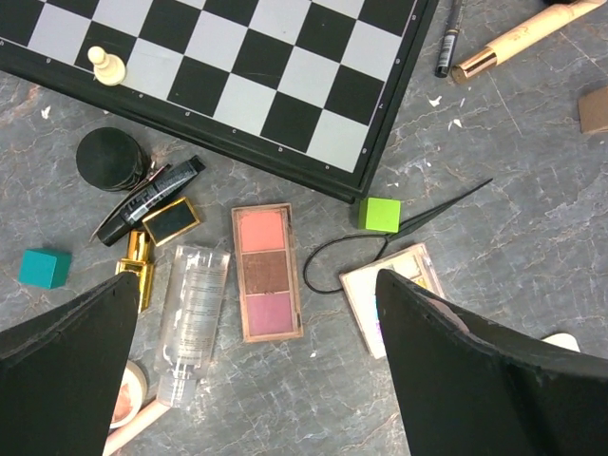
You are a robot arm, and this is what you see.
6 centimeters forward along the gripper axis — would that still leave it short of the green cube at <46, 263>?
1) Yes
2) No
=> 1
Along the direction of approach, how far does the black mascara tube at <172, 180> lie ahead of the tips?
1) 14.4 centimeters
2) 24.4 centimeters
3) 70.2 centimeters
4) 41.4 centimeters
=> 1
What distance along the pointing axis separates the jaws from the multicolour palette at <261, 222>?
1) 1.7 centimeters
2) 3.3 centimeters
3) 12.9 centimeters
4) 6.5 centimeters
=> 3
